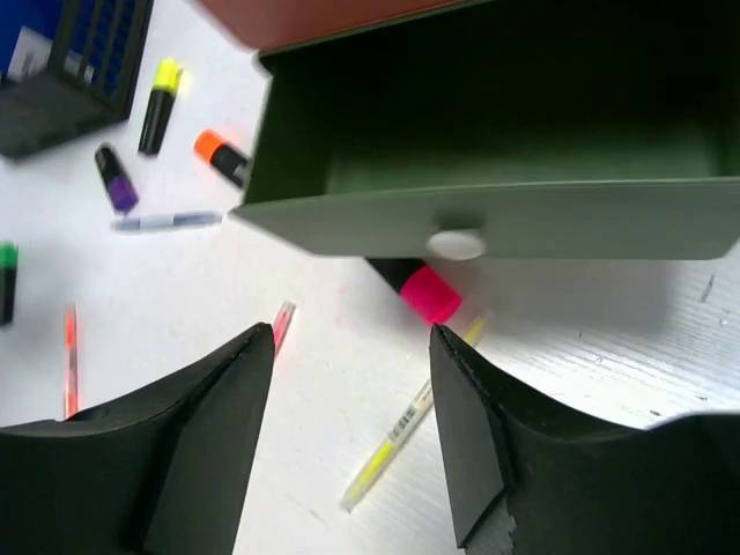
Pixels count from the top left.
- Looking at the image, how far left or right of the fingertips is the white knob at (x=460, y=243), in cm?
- Right 4.0 cm
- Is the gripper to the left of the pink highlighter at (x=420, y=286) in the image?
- Yes
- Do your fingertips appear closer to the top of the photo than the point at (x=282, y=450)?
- Yes
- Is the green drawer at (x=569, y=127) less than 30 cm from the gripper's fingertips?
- Yes
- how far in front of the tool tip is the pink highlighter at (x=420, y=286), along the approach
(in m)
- Approx. 0.097 m
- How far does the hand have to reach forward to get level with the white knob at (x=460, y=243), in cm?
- Approx. 3.8 cm
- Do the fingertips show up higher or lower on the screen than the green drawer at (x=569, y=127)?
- Lower
